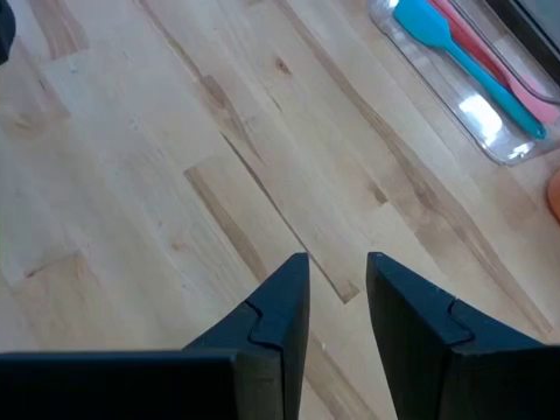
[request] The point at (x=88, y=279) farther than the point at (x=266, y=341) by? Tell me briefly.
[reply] It's 204 millimetres farther away.
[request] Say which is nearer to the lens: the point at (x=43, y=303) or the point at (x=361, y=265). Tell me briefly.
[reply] The point at (x=43, y=303) is closest.
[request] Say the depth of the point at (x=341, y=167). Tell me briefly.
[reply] 324 millimetres from the camera.
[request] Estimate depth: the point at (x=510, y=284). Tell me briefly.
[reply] I'd say 321 millimetres.
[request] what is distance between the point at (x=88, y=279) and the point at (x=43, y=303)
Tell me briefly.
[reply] Roughly 29 millimetres.
